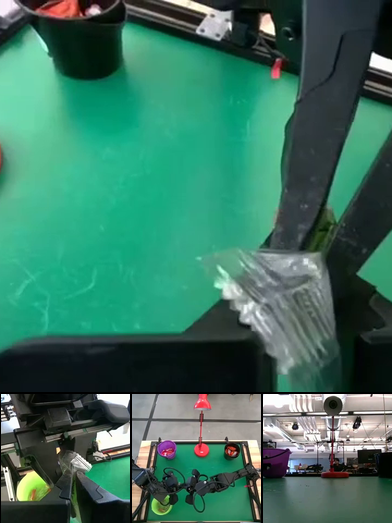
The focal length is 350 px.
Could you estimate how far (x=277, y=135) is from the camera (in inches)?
22.01

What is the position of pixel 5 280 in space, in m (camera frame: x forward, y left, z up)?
(0.435, 0.210, -0.095)

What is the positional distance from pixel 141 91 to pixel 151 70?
5.6 cm

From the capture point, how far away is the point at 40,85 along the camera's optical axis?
0.601 m

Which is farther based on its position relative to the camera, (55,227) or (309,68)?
(55,227)

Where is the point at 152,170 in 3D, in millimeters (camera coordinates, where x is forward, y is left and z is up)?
(517, 58, 36)

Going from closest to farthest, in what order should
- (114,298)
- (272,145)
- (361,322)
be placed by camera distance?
1. (361,322)
2. (114,298)
3. (272,145)

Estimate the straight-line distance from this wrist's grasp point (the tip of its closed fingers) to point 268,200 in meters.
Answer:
0.394

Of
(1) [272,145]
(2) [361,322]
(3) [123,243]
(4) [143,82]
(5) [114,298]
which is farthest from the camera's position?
(4) [143,82]

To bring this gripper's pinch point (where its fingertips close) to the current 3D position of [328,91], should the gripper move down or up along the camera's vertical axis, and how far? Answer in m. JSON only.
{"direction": "up", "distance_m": 0.041}

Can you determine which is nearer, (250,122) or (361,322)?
(361,322)

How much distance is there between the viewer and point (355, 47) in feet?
0.212

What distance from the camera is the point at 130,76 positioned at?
619 mm

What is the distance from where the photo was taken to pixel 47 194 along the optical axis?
494 millimetres

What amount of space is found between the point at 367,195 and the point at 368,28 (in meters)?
0.032

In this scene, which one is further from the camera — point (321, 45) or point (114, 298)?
point (114, 298)

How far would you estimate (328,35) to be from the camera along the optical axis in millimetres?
66

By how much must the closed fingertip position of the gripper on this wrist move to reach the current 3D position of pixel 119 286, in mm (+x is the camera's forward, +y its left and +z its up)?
(323, 116, -86)

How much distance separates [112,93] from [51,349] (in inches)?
23.59

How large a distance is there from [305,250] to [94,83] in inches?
23.60

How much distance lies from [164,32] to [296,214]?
2.291 feet

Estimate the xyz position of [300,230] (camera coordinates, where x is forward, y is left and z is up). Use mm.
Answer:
(68, -21, -7)

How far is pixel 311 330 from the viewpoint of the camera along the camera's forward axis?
0.217 ft

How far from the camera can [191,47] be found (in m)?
0.668

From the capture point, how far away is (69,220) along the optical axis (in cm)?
47.5

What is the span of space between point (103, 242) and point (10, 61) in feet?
1.215

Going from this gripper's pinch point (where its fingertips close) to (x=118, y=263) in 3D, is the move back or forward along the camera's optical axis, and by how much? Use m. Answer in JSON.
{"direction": "forward", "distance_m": 0.339}
